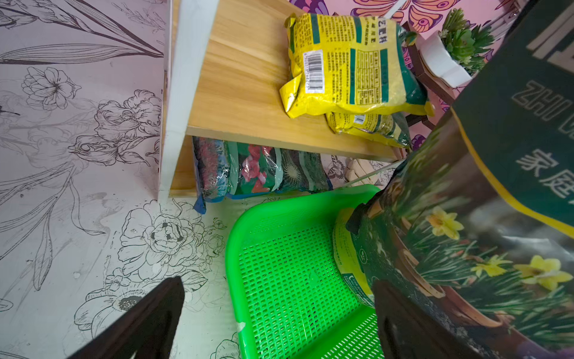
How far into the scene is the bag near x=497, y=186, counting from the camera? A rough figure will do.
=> 6 inches.
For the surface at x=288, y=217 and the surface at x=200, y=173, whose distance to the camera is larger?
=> The surface at x=288, y=217.
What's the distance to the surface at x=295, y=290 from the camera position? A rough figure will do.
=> 14 inches.
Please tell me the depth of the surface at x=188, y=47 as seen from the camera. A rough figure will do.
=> 3 inches.
